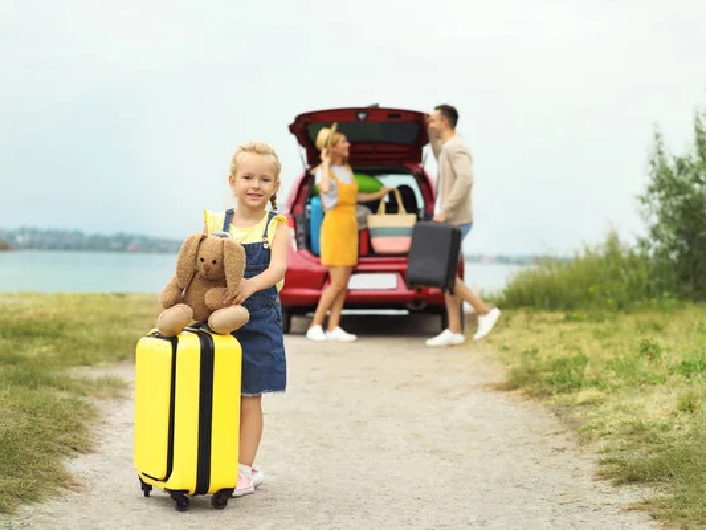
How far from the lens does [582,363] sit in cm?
753

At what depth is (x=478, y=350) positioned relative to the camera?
9585mm

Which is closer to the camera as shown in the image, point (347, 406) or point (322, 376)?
point (347, 406)

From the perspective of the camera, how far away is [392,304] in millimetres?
10659

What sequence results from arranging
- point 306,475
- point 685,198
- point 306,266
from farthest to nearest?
point 685,198 → point 306,266 → point 306,475

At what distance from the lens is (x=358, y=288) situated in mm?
10633

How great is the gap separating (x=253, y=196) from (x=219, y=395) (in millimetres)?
913

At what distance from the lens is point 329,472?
16.7 feet

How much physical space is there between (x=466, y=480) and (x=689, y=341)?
4.45 meters

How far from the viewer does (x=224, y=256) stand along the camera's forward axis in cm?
433

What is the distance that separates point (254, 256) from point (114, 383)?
3.06m

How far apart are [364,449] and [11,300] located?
8603mm

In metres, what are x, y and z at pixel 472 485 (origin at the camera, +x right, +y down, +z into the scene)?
(0.57, 1.05, 4.84)

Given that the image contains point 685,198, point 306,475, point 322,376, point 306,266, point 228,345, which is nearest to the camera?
point 228,345

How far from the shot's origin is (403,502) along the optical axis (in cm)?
451

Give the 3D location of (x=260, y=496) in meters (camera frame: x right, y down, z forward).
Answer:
(-0.42, 1.04, 4.62)

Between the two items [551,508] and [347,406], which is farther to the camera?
[347,406]

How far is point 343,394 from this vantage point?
24.1ft

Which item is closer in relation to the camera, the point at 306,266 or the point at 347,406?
the point at 347,406

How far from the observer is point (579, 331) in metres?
9.84

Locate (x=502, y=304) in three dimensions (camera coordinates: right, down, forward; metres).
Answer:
(2.01, 0.52, 13.69)

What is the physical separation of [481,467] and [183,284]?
1868 millimetres

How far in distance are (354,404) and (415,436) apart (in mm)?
1045
